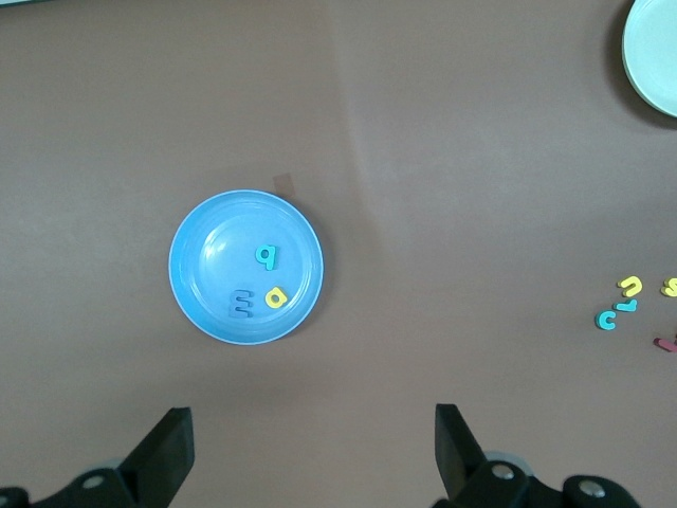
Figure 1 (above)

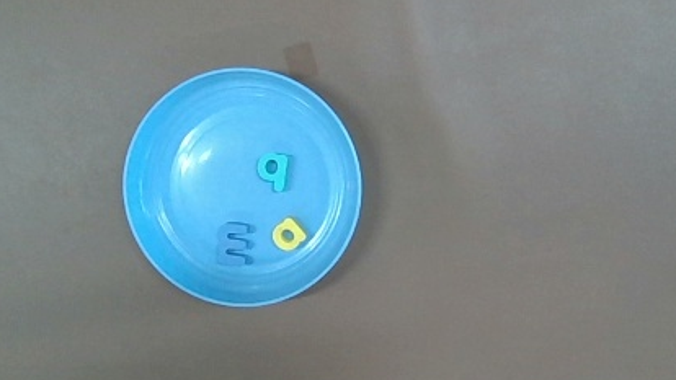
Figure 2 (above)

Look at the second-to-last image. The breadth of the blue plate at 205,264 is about 7.8 inches.
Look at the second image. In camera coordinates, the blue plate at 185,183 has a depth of 21.3 inches.
